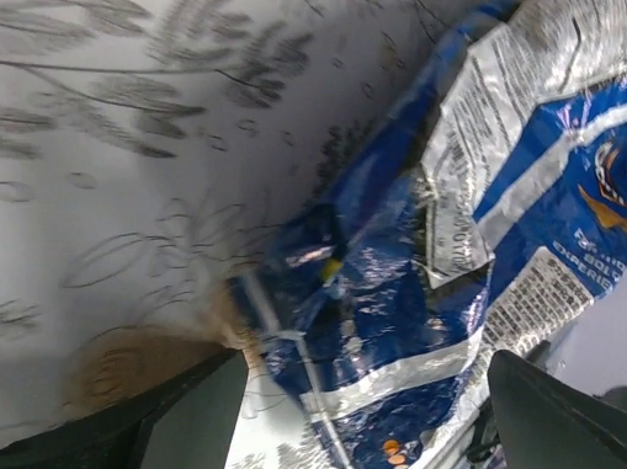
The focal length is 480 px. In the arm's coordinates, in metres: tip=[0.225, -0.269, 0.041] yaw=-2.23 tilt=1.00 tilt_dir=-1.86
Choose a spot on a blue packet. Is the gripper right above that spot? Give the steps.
Blue packet: at (530, 207)
Spot straight below the gripper: (363, 356)
Error right in the image ≈ 0.108 m
Error up in the image ≈ 0.017 m
Image right, in the arm's axes = (cos(yaw), sin(yaw)) = (cos(-2.23), sin(-2.23)) = (-0.612, -0.790)
Image up, in the arm's axes = (-sin(yaw), cos(yaw)) = (0.790, -0.612)
Move = error right × image right + error up × image up = 0.108 × (-0.612, -0.790) + 0.017 × (0.790, -0.612) = (-0.053, -0.096) m
Target = tip + move = (0.225, -0.269) + (-0.053, -0.096) = (0.172, -0.365) m
Length of the move = √((-0.053)² + (-0.096)²) = 0.110 m
Lined up (within 0.02 m)? 0.110 ≥ 0.02, so no
